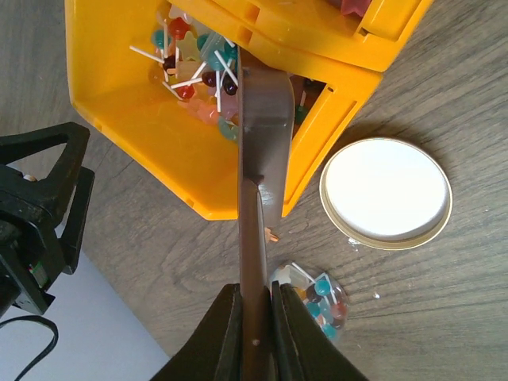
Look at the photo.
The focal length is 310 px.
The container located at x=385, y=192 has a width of 0.086 m.
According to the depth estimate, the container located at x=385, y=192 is 0.216 m from the camera.
